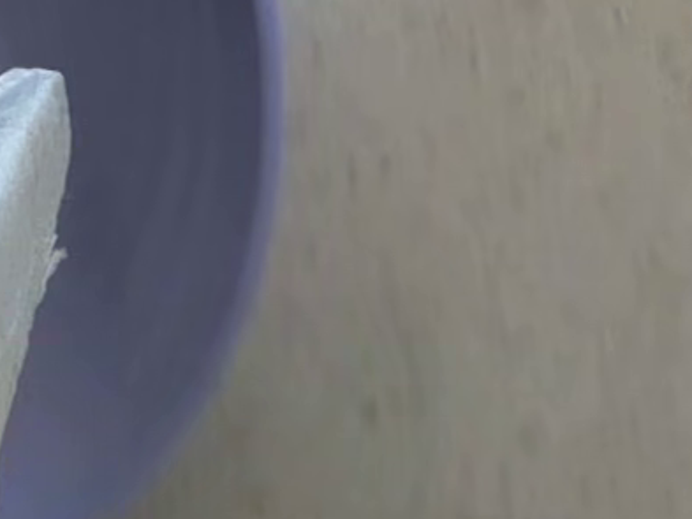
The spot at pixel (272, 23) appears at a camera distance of 0.163 m.
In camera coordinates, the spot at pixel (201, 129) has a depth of 0.171 m.
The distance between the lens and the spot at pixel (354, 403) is 0.208 m.
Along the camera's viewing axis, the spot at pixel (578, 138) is 0.187 m out.
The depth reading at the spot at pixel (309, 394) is 0.207 m.
